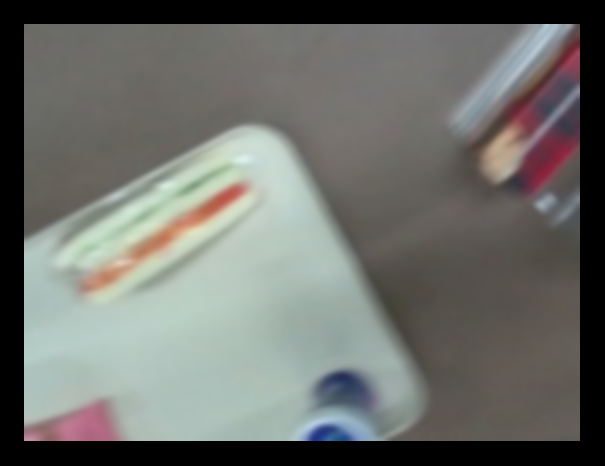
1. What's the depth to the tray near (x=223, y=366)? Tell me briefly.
The depth is 628 mm.
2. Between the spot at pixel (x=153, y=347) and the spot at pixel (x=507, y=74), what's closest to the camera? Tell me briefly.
The spot at pixel (x=507, y=74), I think.
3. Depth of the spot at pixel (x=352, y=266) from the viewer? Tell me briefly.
592 mm.
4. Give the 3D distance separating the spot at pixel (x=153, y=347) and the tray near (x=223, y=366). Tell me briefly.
Roughly 56 mm in a straight line.
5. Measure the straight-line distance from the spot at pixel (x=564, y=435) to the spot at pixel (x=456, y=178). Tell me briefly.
Estimated: 218 mm.
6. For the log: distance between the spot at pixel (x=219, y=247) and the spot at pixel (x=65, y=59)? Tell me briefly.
~180 mm
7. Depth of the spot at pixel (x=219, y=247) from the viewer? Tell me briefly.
Around 605 mm.
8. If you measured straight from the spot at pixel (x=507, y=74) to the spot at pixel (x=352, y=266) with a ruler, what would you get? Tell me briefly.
About 181 mm apart.
